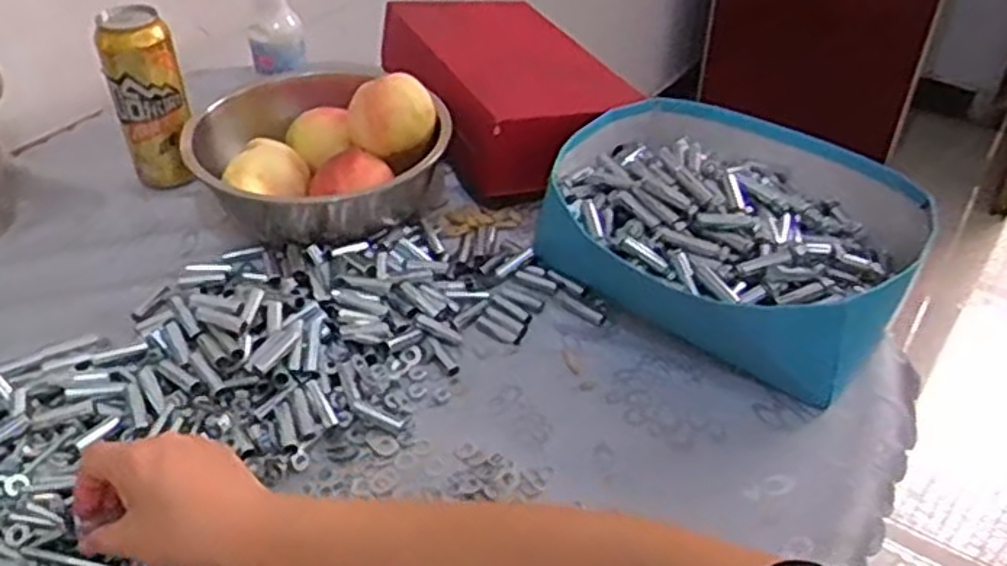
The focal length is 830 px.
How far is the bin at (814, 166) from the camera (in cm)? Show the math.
Opposite edges: (563, 145), (893, 318)
Real size ≈ 32.4 cm
Size in the image = sqrt((893 - 563)^2 + (318 - 145)^2) = 373 px
Distance = focal length * real size / size in the image = 830 * 32.4 / 373 = 72.1 cm
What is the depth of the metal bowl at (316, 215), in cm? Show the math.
Opposite edges: (187, 167), (447, 108)
Real size ≈ 24.6 cm
Size in the image = sqrt((447 - 187)^2 + (167 - 108)^2) = 267 px
Distance = focal length * real size / size in the image = 830 * 24.6 / 267 = 76.5 cm
